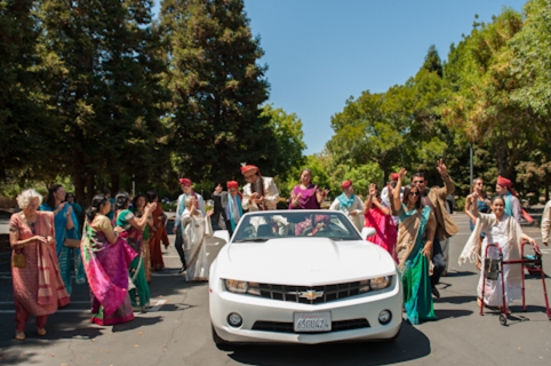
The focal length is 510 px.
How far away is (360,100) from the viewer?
53.3m

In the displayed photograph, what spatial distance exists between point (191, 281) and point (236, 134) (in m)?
26.3

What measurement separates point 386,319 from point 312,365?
0.84m

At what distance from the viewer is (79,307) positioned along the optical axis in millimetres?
7794

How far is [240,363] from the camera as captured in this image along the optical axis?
4969mm

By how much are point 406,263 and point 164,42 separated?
26.2 m

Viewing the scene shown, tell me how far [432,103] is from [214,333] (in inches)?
1960

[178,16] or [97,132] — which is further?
[178,16]

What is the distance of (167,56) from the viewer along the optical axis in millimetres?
37386

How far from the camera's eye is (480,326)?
20.5 feet

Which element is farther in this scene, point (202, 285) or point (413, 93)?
point (413, 93)

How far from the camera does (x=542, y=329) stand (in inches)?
238

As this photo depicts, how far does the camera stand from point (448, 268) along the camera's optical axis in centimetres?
1122

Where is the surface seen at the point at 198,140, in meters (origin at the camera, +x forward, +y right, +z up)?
(35.63, -5.42, 3.01)

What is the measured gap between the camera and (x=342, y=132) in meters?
52.8

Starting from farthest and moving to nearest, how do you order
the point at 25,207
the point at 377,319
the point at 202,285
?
the point at 202,285 > the point at 25,207 > the point at 377,319

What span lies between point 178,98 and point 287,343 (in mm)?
32019

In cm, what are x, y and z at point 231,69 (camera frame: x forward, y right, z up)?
(3630, -315, 811)

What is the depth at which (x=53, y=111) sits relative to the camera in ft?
73.3

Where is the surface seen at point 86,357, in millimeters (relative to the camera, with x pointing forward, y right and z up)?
(5259, -1979, -1823)

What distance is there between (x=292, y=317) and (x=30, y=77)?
52.0 ft

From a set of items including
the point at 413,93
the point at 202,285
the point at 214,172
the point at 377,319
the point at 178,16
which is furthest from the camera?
the point at 413,93

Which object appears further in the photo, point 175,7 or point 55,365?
point 175,7
